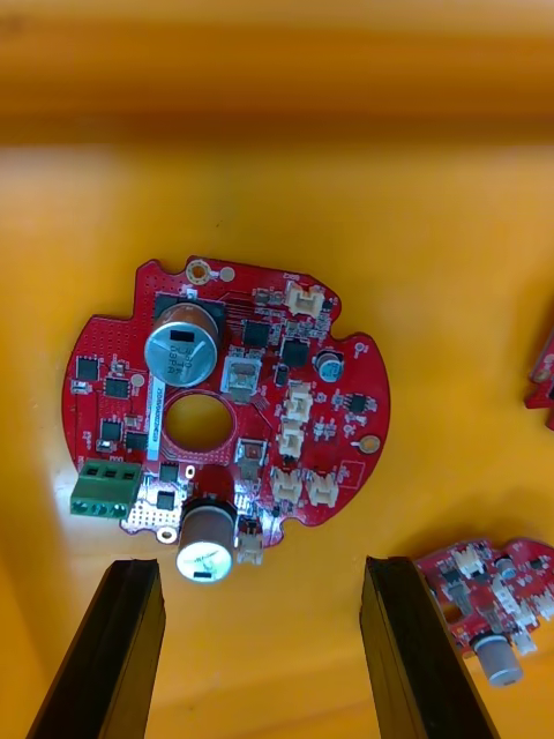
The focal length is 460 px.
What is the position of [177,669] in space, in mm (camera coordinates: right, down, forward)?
(-37, 128, 185)

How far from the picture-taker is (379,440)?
0.133 meters

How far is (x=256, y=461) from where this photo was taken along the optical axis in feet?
0.435

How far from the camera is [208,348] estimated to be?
10.2 cm

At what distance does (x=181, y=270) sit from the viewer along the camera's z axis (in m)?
0.115

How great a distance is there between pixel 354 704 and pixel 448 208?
0.793 feet

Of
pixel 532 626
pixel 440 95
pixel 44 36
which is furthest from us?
pixel 532 626

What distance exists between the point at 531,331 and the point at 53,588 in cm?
18.2

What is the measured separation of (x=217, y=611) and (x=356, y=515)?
0.217 ft

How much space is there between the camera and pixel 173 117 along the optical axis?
0.101 m

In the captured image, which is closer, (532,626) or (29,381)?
(29,381)

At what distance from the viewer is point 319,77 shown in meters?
0.104

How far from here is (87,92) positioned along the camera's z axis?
0.095m

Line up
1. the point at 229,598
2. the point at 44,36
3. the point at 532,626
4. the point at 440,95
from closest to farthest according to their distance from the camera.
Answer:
1. the point at 44,36
2. the point at 440,95
3. the point at 229,598
4. the point at 532,626

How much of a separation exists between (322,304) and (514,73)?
0.075m

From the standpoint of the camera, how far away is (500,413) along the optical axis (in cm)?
16.1

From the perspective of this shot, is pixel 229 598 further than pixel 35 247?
Yes

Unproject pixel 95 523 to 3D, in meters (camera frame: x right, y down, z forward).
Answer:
(-0.055, 0.053, 0.144)

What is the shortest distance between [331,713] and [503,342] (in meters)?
0.206

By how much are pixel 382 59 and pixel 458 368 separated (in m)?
0.092

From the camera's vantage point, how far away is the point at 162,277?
0.367 ft

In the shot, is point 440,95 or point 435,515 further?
point 435,515

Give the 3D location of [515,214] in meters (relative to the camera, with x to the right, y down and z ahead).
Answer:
(0.071, -0.041, 0.129)
